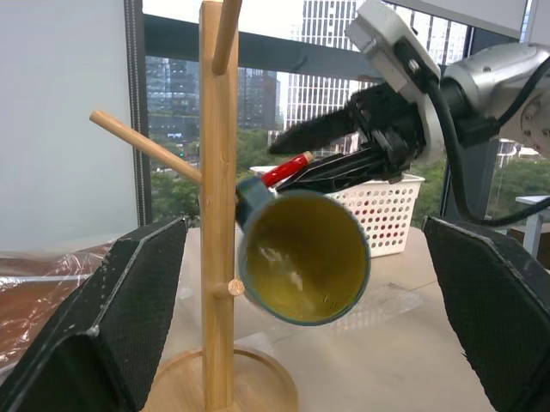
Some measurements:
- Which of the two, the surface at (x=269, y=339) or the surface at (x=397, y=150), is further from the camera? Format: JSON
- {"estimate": "surface at (x=269, y=339)"}
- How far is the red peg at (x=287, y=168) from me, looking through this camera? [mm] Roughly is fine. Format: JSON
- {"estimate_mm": 214}
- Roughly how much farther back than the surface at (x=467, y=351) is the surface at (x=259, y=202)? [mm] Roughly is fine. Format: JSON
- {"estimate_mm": 131}
